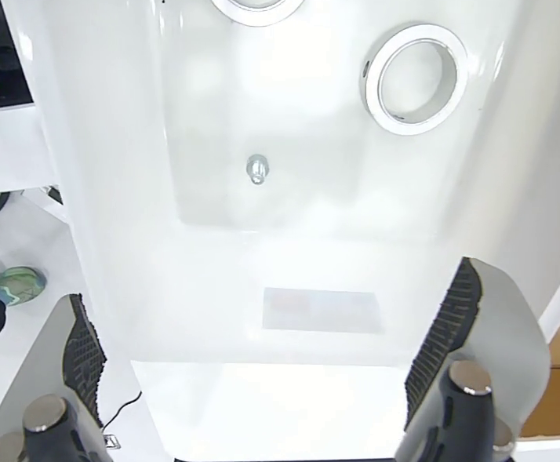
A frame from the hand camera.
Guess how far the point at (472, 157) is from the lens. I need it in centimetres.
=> 22.0 centimetres.
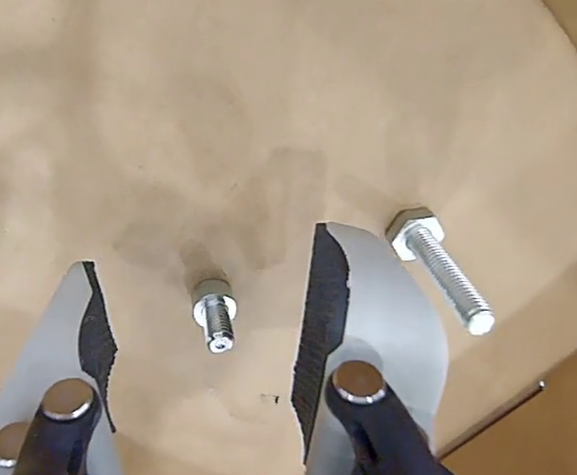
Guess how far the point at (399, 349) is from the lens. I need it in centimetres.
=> 9.4 centimetres.
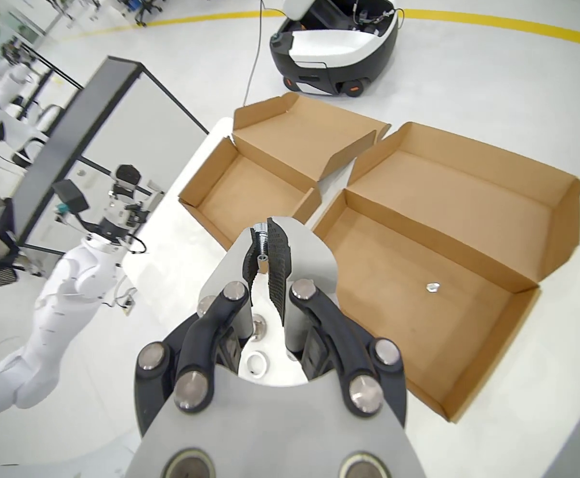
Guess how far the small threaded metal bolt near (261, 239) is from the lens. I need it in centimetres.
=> 12.5 centimetres.
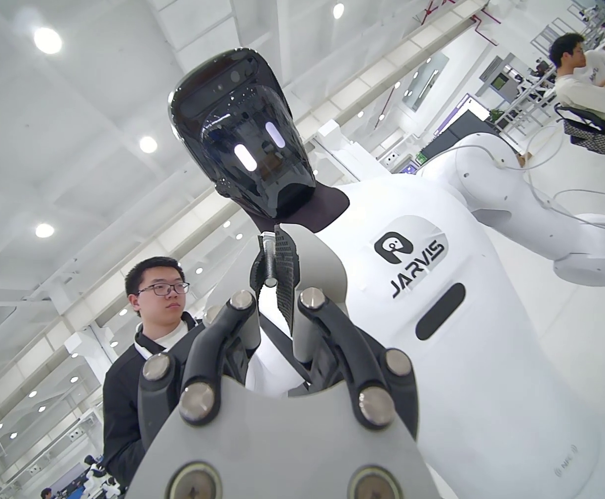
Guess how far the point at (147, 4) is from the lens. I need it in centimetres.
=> 198.4 centimetres.
